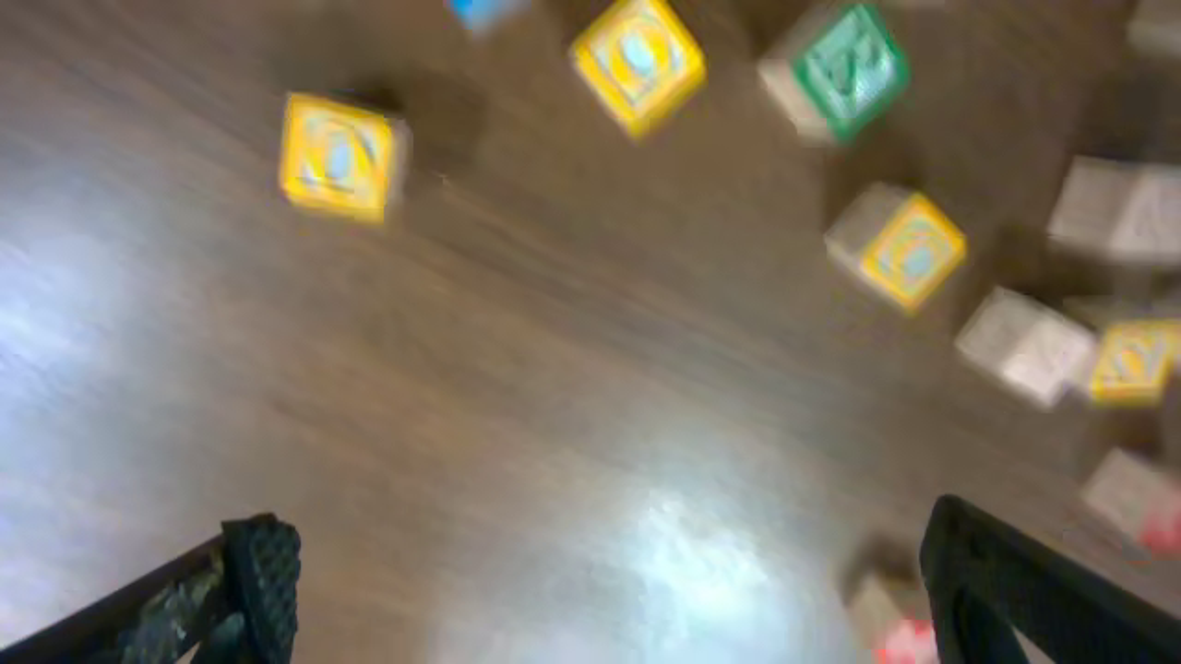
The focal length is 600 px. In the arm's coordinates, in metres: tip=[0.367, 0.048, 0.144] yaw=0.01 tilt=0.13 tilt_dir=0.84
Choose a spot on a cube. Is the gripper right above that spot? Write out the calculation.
Cube: at (895, 242)
Going straight down, the gripper lands at: (556, 281)
Offset right in the picture ≈ 0.120 m
Offset up in the picture ≈ 0.021 m
Picture right, in the arm's axes = (cos(yaw), sin(yaw)) = (cos(0.01), sin(0.01)) = (1.000, 0.010)
Picture up, in the arm's axes = (-sin(yaw), cos(yaw)) = (-0.010, 1.000)
Move = offset right × picture right + offset up × picture up = 0.120 × (1.000, 0.010) + 0.021 × (-0.010, 1.000) = (0.120, 0.022) m
New position = tip + move = (0.367, 0.048) + (0.120, 0.022) = (0.487, 0.070) m
Distance to move = √(0.120² + 0.022²) = 0.122 m
Lined up (within 0.02 m)? 0.122 ≥ 0.02, so no
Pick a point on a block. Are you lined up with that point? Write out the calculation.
Block: at (835, 71)
Going straight down, the gripper lands at: (556, 281)
Offset right in the picture ≈ 0.088 m
Offset up in the picture ≈ 0.077 m
Picture right, in the arm's axes = (cos(yaw), sin(yaw)) = (cos(0.01), sin(0.01)) = (1.000, 0.010)
Picture up, in the arm's axes = (-sin(yaw), cos(yaw)) = (-0.010, 1.000)
Move = offset right × picture right + offset up × picture up = 0.088 × (1.000, 0.010) + 0.077 × (-0.010, 1.000) = (0.087, 0.078) m
New position = tip + move = (0.367, 0.048) + (0.087, 0.078) = (0.454, 0.126) m
Distance to move = √(0.087² + 0.078²) = 0.117 m
Lined up (within 0.02 m)? 0.117 ≥ 0.02, so no
